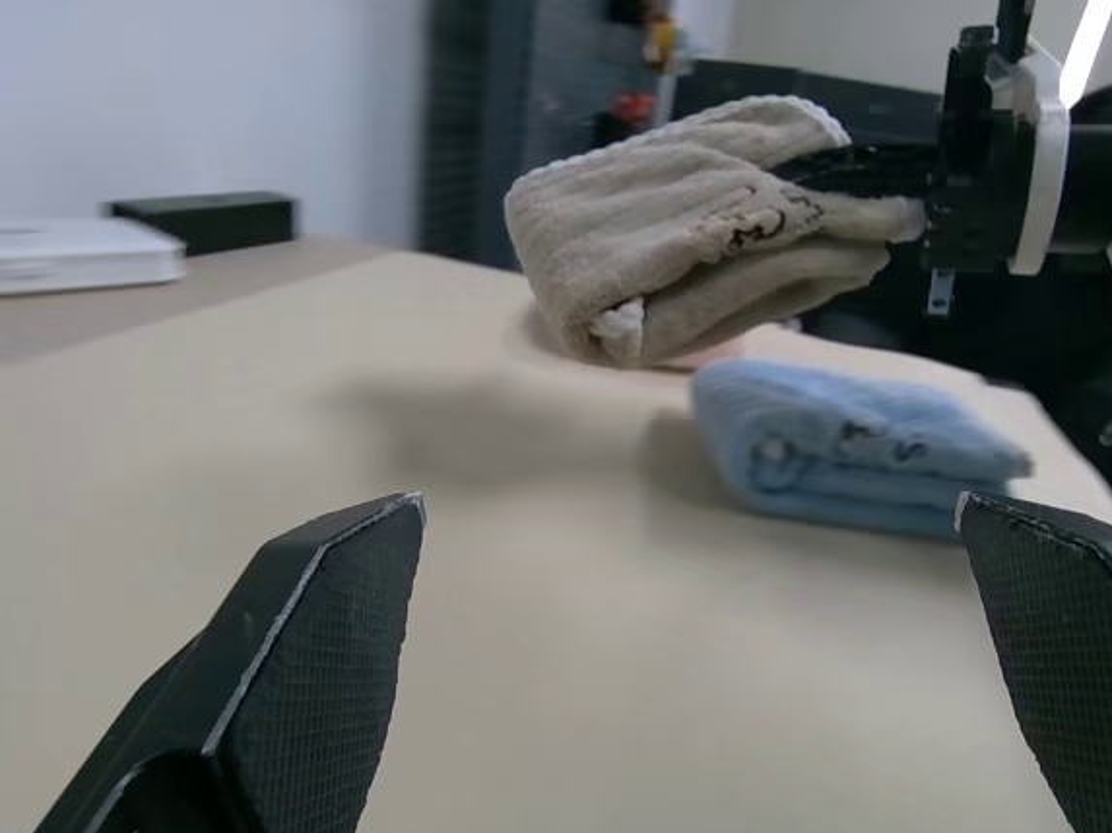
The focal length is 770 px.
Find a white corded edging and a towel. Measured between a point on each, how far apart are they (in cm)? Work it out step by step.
White corded edging: pixel (812, 109), depth ~ 34.5 cm
Towel: pixel (656, 241), depth ~ 32.4 cm
Gap across the image ~ 9.8 cm
Depth gap = 34.5 - 32.4 = 2.1 cm
Distance = sqrt(gap across the image**2 + depth gap**2) = sqrt(9.8**2 + 2.1**2) = 10.0 cm
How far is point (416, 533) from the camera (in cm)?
10.0
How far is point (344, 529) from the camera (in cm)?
7.9
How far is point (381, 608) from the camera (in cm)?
8.6
